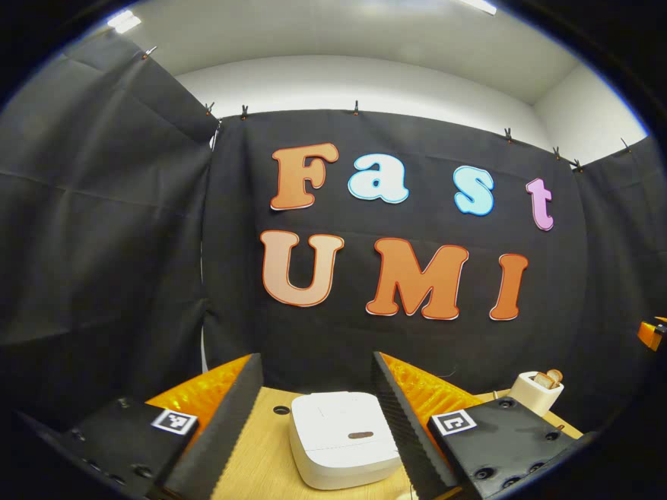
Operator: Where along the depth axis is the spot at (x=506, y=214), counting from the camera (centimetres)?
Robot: 81cm.
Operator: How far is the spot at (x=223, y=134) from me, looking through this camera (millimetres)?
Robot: 991mm.
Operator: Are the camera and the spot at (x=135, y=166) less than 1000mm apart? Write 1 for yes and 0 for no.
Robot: 1
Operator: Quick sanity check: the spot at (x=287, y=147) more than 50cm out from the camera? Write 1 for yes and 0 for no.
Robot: 1
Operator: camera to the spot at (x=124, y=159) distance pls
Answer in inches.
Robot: 18in.
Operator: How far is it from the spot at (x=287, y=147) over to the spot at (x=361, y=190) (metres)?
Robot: 0.39m.
